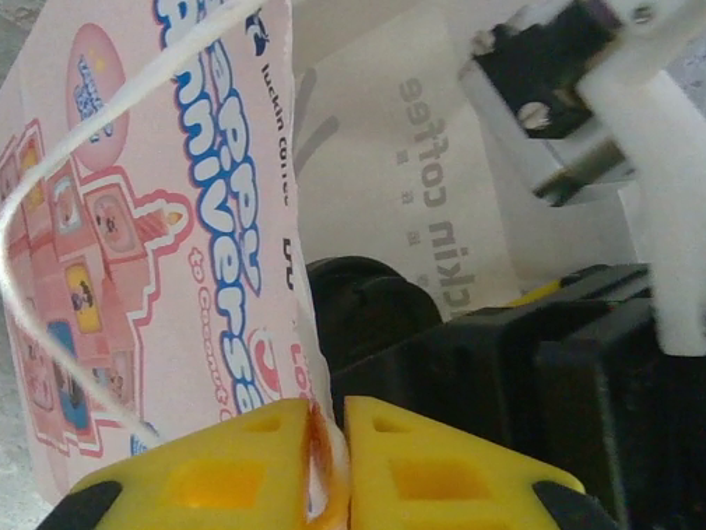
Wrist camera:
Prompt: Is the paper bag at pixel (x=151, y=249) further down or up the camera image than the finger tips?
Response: up

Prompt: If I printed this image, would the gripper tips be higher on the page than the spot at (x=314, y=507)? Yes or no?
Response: yes

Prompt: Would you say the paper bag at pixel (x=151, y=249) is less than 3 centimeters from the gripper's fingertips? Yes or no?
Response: no

